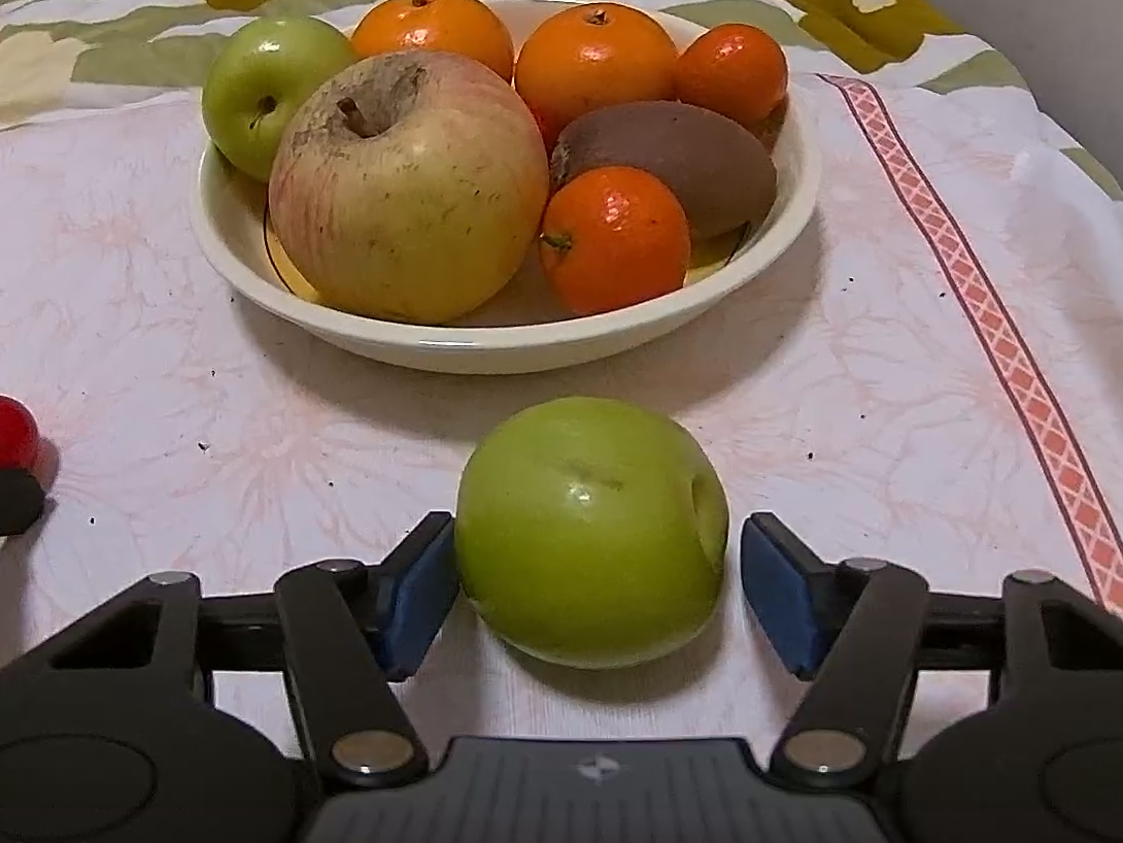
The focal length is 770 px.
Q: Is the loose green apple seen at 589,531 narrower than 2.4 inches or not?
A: yes
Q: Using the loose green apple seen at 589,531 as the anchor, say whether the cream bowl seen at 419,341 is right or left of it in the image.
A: left
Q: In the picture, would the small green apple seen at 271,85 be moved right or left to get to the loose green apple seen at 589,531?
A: right
